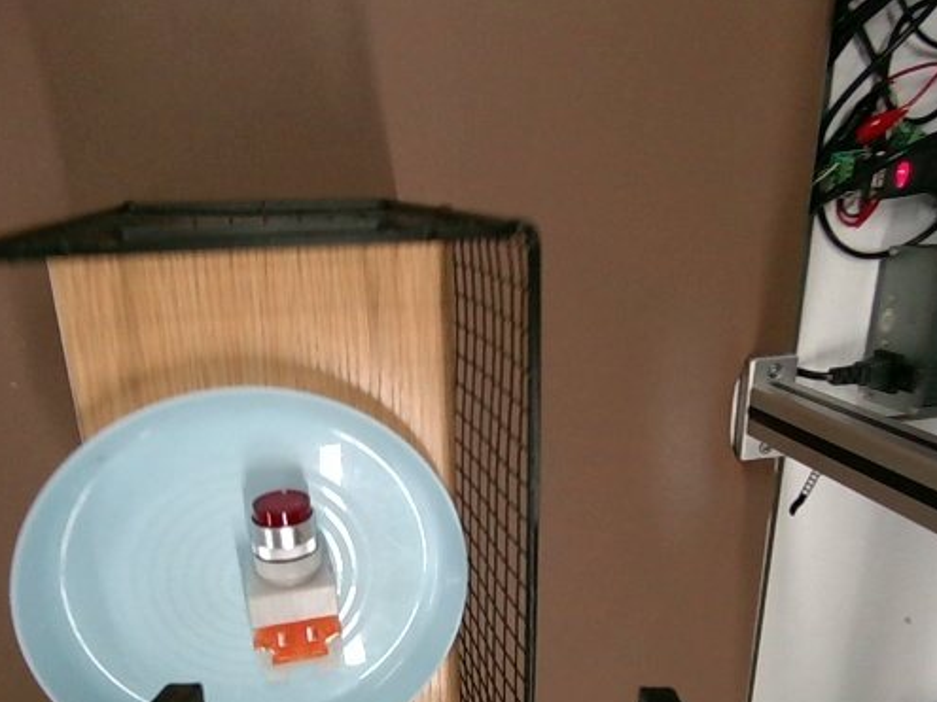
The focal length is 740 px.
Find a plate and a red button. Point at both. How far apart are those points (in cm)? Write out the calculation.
Plate: pixel (131, 561), depth ≈ 30.8 cm
Red button: pixel (282, 508), depth ≈ 30.6 cm
Offset across the image ≈ 6.9 cm
Depth offset = 30.8 - 30.6 = 0.2 cm
Distance = √(offset across the image² + depth offset²) = √(6.9² + 0.2²) = 6.9 cm
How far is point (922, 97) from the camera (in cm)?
51.2
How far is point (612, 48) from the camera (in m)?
0.443
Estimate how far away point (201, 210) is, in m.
0.411
